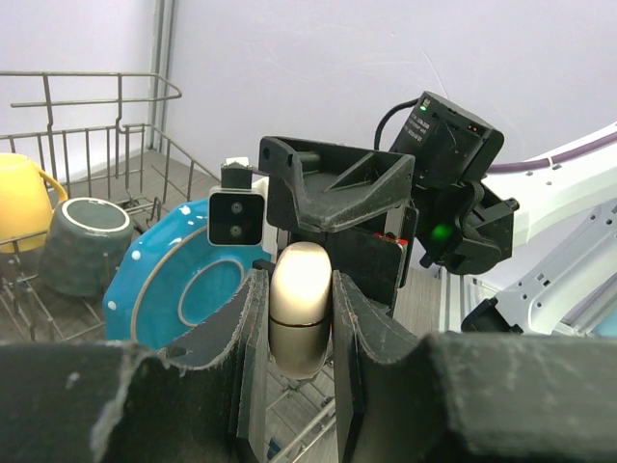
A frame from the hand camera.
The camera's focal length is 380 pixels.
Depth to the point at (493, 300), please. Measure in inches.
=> 19.3 in
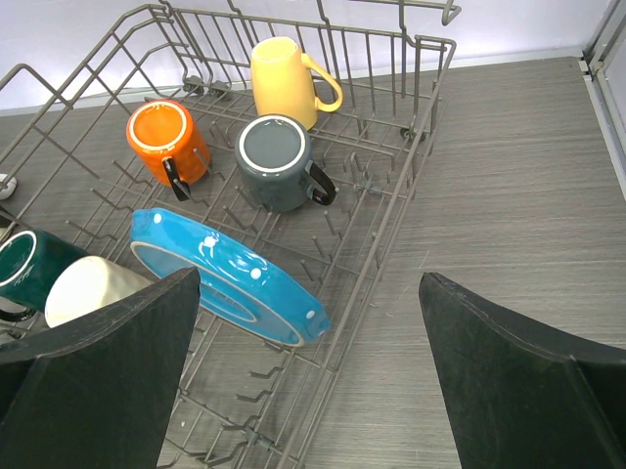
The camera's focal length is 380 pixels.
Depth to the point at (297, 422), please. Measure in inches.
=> 16.0 in
